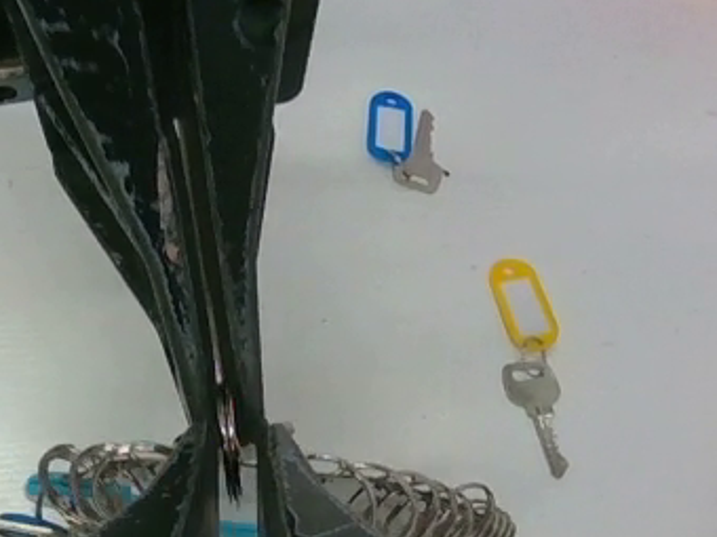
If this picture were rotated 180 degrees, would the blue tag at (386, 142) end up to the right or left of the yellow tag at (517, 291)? right
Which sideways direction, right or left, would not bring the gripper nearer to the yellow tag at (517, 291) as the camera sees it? left
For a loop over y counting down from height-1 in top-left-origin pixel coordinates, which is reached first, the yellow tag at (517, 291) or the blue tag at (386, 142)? the yellow tag
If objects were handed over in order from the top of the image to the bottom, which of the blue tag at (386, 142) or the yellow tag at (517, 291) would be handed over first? the blue tag
